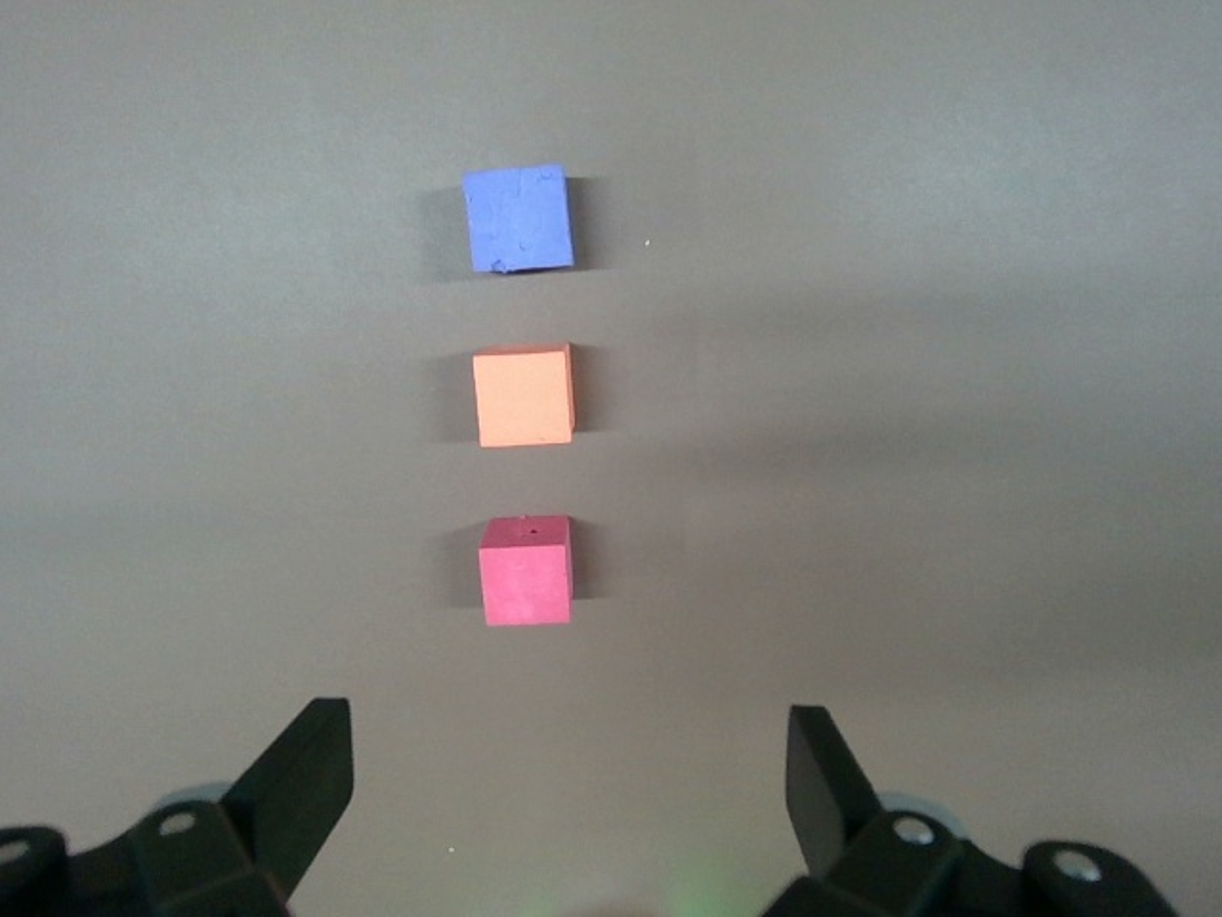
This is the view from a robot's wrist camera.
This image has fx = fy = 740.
the pinkish-red cube at (x=527, y=549) distance from lens - 50.9 cm
the pinkish-red cube at (x=527, y=549) measured width - 6.1 cm
camera range to the orange block - 47.4 cm
the orange block width across - 6.0 cm
the purple-blue cube at (x=516, y=205) span across - 6.2 cm
